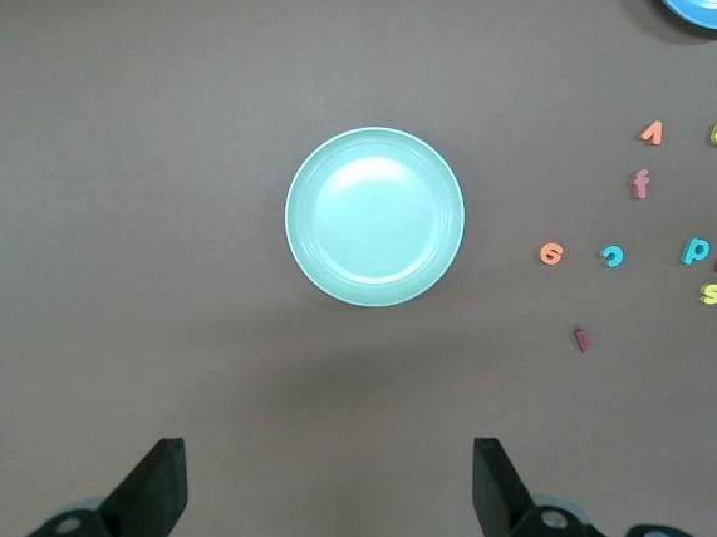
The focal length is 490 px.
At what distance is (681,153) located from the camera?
0.556m

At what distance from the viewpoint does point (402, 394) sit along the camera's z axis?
0.594m

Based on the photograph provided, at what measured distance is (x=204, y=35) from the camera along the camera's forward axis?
1.734ft

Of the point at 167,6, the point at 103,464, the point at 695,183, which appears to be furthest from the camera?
the point at 103,464

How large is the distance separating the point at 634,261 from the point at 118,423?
654 millimetres

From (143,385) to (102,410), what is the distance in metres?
0.062

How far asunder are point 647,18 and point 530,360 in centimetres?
41.1

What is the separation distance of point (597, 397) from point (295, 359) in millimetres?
375

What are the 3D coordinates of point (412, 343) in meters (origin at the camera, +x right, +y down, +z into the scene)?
(0.065, 0.090, 0.585)

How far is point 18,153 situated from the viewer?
0.544 m

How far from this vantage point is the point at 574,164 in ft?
1.824

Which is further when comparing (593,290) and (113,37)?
(593,290)

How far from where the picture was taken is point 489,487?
0.131m

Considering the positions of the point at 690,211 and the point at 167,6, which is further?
the point at 690,211

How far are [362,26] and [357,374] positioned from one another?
398mm

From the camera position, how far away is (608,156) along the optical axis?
555mm

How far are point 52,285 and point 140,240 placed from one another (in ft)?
0.389

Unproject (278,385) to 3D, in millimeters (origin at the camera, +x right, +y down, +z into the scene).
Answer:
(-97, 142, 590)

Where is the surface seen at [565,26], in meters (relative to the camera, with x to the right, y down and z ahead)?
(0.230, -0.269, 0.533)

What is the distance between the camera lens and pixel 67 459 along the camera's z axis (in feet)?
1.969

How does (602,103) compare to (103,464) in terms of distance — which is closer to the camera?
(602,103)

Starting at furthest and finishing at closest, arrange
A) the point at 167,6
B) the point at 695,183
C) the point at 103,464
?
1. the point at 103,464
2. the point at 695,183
3. the point at 167,6

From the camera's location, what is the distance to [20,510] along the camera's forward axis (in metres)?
0.609
